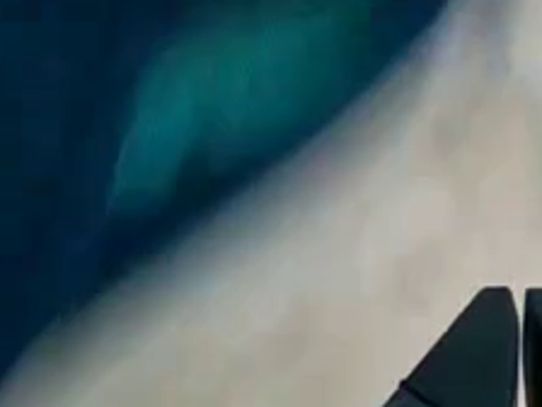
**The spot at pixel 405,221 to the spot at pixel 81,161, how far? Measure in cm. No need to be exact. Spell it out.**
Eight centimetres.

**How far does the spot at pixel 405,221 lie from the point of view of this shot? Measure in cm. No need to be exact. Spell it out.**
Twenty centimetres.

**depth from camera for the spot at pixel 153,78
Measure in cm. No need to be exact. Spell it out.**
Eighteen centimetres.

